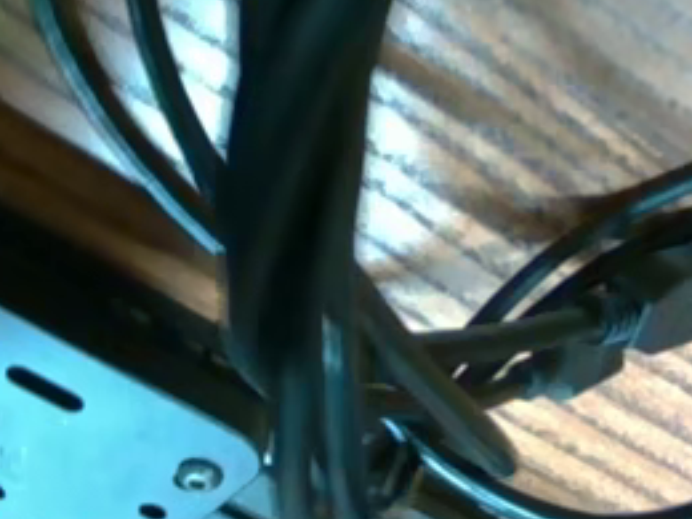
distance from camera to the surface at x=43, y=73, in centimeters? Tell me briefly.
Close to 15.3 centimeters.
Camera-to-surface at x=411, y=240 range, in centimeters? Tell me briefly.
Somewhere near 17.0 centimeters.
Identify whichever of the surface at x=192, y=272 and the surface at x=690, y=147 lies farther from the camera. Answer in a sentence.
I'd go with the surface at x=192, y=272.
